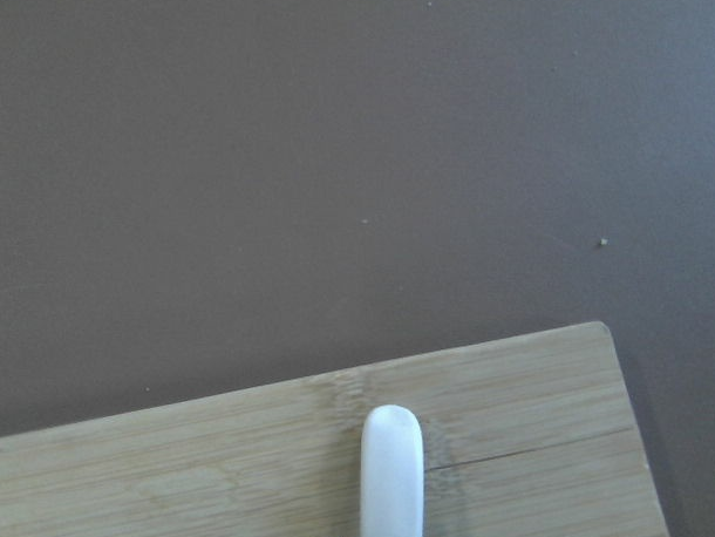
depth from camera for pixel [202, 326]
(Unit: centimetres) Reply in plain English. From the lens, pixel [202, 326] is about 18.6 cm away.
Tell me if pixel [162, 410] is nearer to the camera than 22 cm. Yes
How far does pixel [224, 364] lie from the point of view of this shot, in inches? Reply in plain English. The estimated depth of pixel [224, 364] from the camera is 7.2 in.
